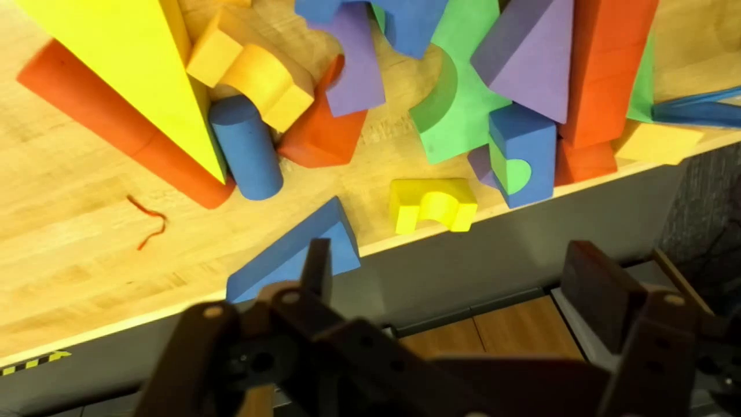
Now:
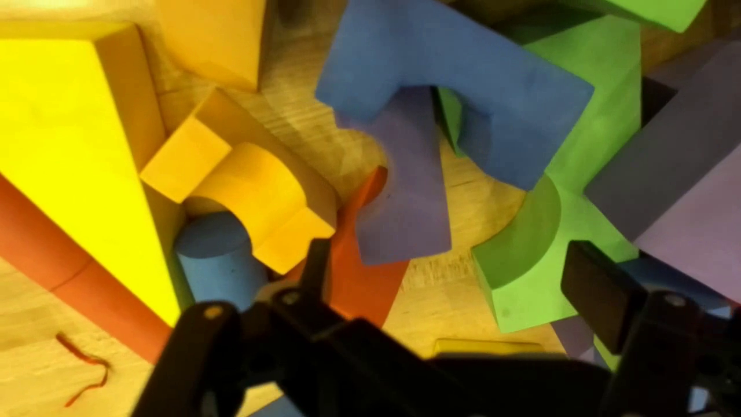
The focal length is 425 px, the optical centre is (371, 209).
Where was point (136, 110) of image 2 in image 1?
[176, 26]
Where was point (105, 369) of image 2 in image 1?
[163, 221]
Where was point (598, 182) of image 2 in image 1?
[476, 53]
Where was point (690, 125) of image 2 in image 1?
[520, 12]
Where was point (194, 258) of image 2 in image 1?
[223, 125]
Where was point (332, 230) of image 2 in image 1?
[311, 99]
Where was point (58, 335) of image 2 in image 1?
[128, 196]
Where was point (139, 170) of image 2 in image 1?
[185, 67]
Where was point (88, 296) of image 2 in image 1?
[158, 157]
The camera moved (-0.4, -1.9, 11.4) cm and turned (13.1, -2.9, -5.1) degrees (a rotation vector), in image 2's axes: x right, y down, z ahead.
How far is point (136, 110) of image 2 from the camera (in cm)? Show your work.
In image 1: (176, 26)
Lens distortion: small
Corrected for the turn = (176, 26) rotated by (-13.1, 2.9, 5.1) degrees = (225, 121)
Disparity in x = 225 - 136 = 89 px
Pixels from centre = 225 - 371 = -146 px
Depth = (focal length · move right - pixels from centre · move ahead) / disparity = (425 · (-0.4) - (-146) · 11.4) / 89 = (-170 - (-1664.4)) / 89 = 1494.4 / 89 = 16.8 cm
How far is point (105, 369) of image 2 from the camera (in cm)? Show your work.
In image 1: (163, 221)
Lens distortion: small
Corrected for the turn = (163, 221) rotated by (-13.1, 2.9, 5.1) degrees = (179, 301)
Disparity in x = 179 - 105 = 74 px
Pixels from centre = 179 - 371 = -192 px
Depth = (focal length · move right - pixels from centre · move ahead) / disparity = (425 · (-0.4) - (-192) · 11.4) / 74 = (-170 - (-2188.8)) / 74 = 2018.8 / 74 = 27.3 cm
